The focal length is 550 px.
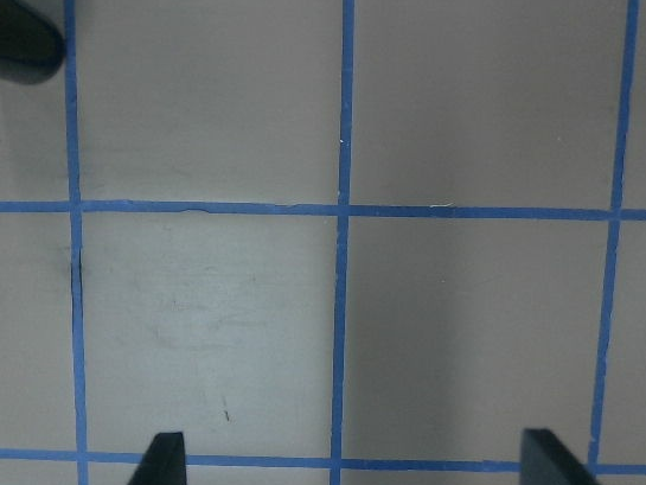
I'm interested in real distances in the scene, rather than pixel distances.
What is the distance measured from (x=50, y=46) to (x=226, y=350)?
0.992 ft

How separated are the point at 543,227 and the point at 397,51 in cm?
20.2

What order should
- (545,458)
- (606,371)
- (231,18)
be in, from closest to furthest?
(545,458) → (231,18) → (606,371)

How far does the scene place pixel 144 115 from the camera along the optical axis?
1.574ft

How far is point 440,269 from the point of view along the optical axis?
0.498 metres

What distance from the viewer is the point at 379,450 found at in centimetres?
51.7

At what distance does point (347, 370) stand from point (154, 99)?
0.984ft

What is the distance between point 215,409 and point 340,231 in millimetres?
204

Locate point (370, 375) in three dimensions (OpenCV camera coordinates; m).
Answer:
(0.044, 0.123, 0.509)

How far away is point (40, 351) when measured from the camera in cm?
50.3

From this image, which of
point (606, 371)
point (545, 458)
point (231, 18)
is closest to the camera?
point (545, 458)

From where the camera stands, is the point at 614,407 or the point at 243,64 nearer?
the point at 243,64

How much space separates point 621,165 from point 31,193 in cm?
52.6

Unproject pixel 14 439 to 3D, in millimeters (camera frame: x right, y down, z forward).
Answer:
(-293, 187, 512)

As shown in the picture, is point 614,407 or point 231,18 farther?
point 614,407

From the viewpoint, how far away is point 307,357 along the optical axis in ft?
1.660

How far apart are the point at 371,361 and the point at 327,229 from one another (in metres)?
0.129

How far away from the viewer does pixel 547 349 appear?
50.7 cm

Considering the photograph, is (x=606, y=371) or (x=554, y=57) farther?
(x=606, y=371)

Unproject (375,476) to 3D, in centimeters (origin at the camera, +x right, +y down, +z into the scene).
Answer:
(4.9, 22.1, 52.0)

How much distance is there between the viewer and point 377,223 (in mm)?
493

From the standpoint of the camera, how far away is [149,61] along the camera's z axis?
0.474 metres

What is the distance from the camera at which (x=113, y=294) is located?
497mm
